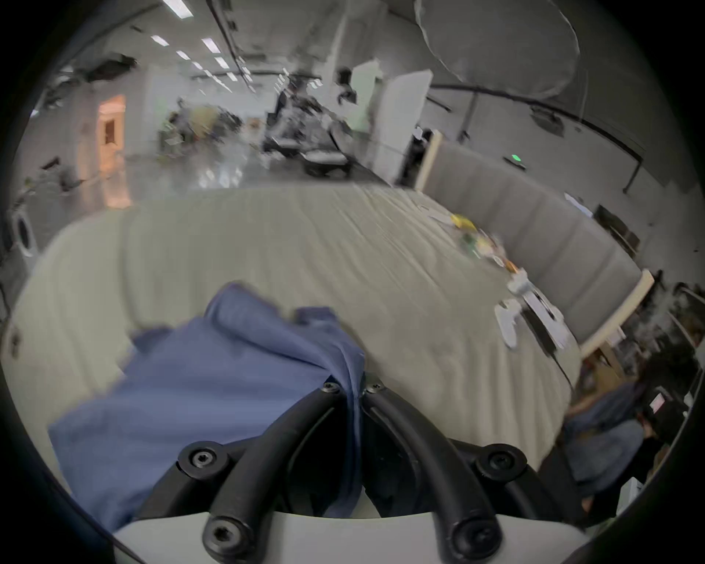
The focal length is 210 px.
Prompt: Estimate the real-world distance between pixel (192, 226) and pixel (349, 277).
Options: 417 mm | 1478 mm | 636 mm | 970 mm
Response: 417 mm

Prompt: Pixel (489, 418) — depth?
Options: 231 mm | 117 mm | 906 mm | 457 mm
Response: 231 mm

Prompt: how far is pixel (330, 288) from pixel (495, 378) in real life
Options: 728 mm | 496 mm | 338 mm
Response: 338 mm

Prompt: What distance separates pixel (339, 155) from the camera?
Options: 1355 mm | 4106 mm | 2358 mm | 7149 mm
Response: 2358 mm

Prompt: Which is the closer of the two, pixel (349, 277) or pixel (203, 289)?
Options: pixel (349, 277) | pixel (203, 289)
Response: pixel (203, 289)

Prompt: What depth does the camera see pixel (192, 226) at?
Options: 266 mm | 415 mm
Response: 415 mm

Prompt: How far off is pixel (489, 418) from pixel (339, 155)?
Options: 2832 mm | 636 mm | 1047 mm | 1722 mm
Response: 2832 mm

